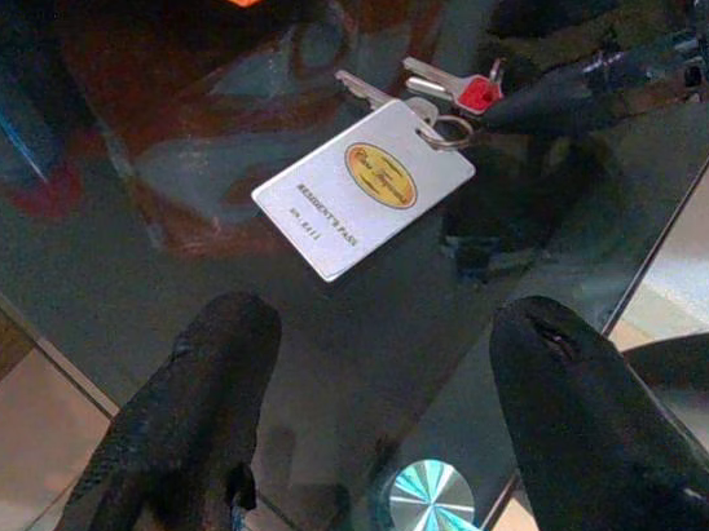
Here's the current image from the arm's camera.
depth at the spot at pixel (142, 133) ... 22.6 cm
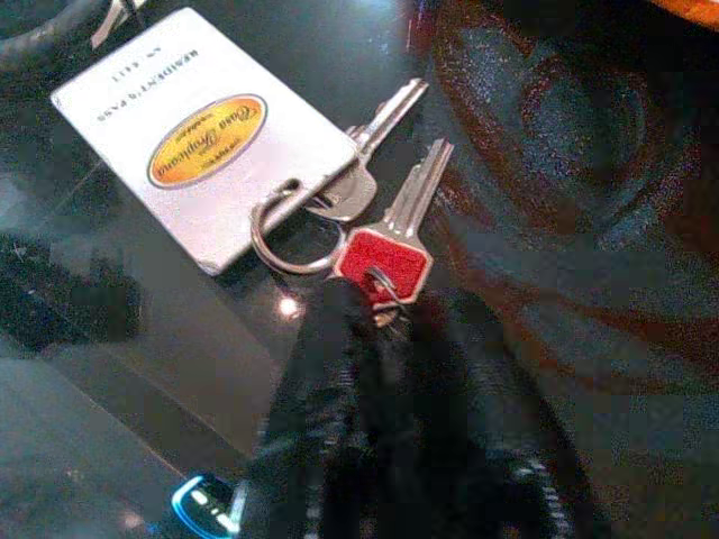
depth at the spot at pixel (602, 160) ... 12.5 cm
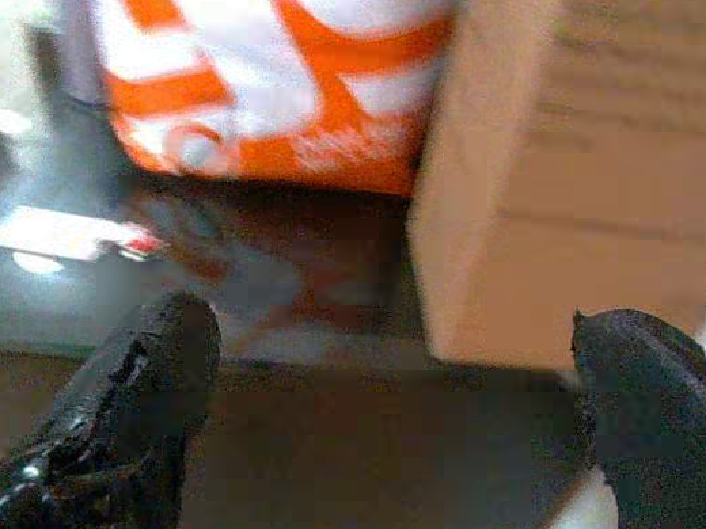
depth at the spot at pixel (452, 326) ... 32.3 cm
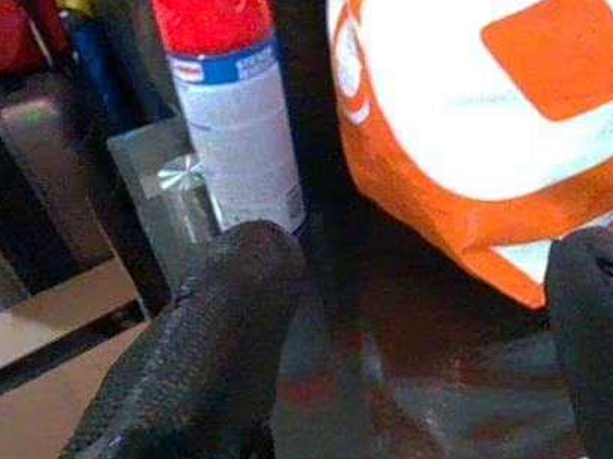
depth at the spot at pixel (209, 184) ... 37.5 cm
